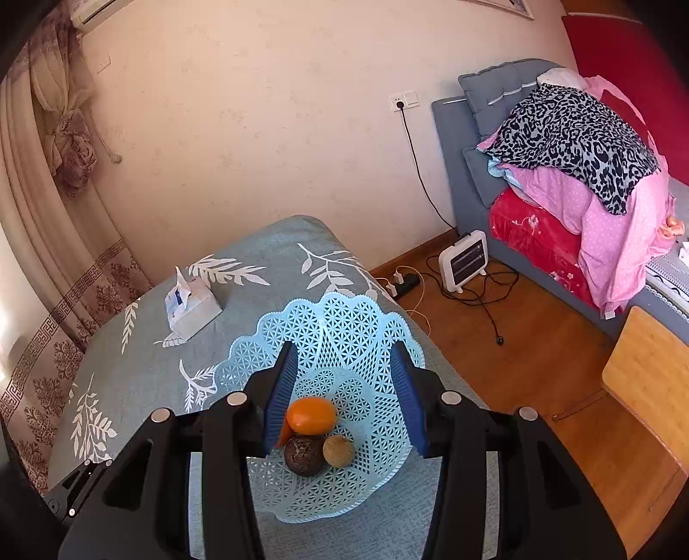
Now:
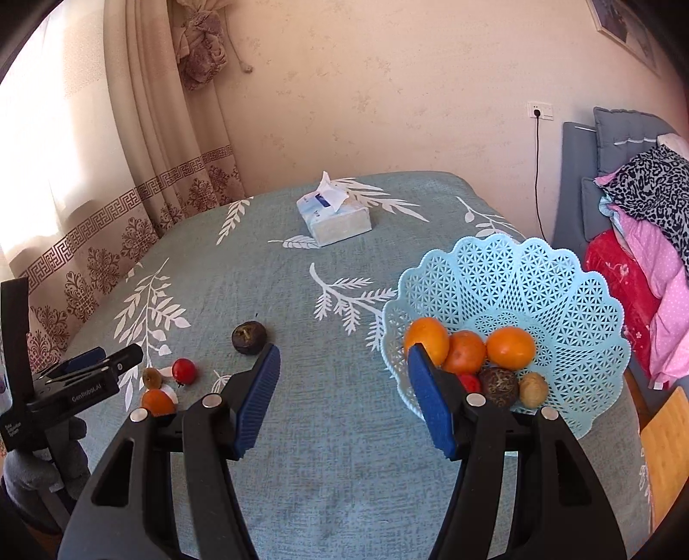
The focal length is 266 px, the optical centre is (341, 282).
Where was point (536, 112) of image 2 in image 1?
[399, 104]
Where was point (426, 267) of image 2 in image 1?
[236, 355]
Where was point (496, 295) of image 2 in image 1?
[312, 357]
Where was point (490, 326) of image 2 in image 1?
[307, 390]
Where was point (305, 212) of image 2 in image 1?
[169, 311]
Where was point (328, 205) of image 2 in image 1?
[181, 302]
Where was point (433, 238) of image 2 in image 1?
[270, 305]
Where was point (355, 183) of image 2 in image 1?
[213, 261]
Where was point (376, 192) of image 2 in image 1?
[230, 264]
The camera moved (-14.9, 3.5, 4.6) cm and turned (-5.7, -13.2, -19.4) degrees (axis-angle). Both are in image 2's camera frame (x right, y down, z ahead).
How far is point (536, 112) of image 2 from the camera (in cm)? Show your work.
In image 1: (399, 104)
Lens distortion: too large to triangulate
Estimated depth ≈ 83.3 cm
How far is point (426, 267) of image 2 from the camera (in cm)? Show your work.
In image 1: (236, 355)
Lens distortion: too large to triangulate
Estimated depth ≈ 24.6 cm
